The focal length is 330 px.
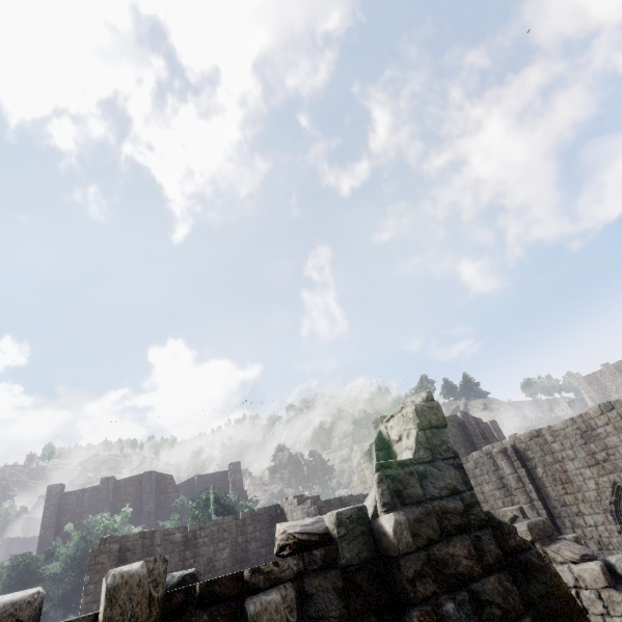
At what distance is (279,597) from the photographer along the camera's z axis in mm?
2761

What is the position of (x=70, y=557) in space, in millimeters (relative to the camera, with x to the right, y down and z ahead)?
(-18128, 18642, 24677)

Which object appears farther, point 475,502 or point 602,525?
point 602,525

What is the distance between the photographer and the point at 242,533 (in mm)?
19602

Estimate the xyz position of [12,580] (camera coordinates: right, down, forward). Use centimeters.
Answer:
(-2157, 1967, 2366)

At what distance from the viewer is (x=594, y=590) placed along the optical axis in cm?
662

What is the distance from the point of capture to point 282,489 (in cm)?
7861

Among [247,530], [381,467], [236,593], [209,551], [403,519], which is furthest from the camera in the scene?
[247,530]

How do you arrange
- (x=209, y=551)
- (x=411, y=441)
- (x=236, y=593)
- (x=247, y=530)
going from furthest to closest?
(x=247, y=530)
(x=209, y=551)
(x=411, y=441)
(x=236, y=593)

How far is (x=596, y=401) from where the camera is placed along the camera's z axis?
2453 inches

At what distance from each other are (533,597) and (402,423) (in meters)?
2.15

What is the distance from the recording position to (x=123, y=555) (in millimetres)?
16937

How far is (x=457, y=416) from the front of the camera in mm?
31954

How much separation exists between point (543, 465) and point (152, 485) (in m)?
37.7

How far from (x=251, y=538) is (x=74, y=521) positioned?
88.0 feet

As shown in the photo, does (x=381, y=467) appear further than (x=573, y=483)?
No

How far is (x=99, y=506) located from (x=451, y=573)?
143ft

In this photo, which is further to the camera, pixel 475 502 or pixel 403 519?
pixel 475 502

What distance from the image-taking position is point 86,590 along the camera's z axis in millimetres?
15490

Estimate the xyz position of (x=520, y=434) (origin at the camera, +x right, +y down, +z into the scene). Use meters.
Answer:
(10.76, 6.48, 17.46)

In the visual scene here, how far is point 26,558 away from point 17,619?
114 ft

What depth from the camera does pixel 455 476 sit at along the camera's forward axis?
3929mm

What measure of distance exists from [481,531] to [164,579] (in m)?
3.16
